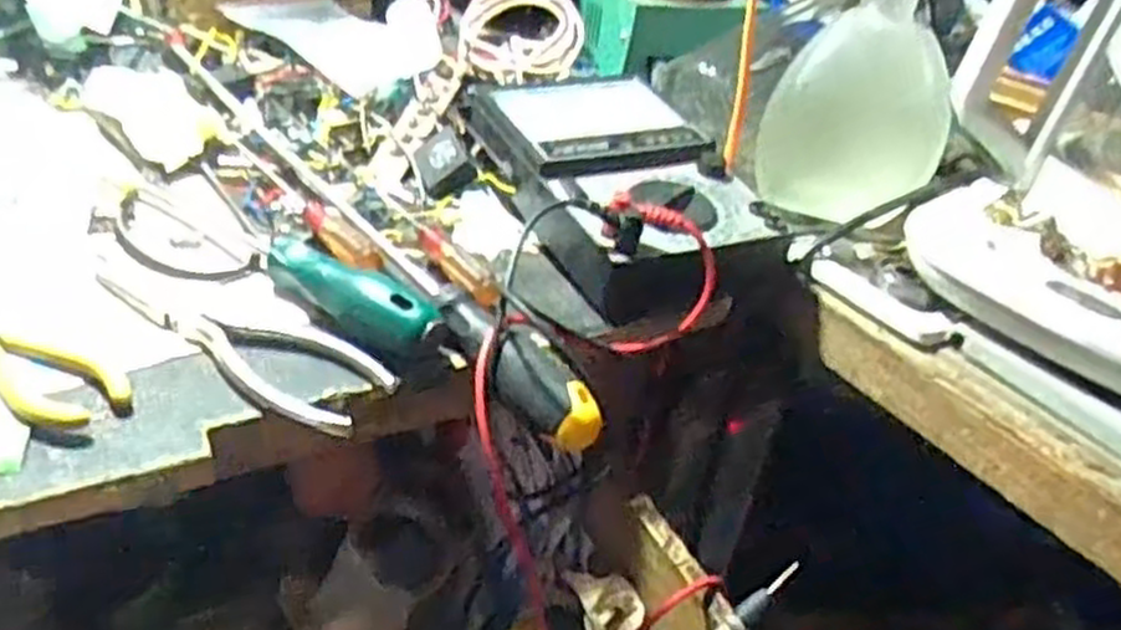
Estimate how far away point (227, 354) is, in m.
0.39
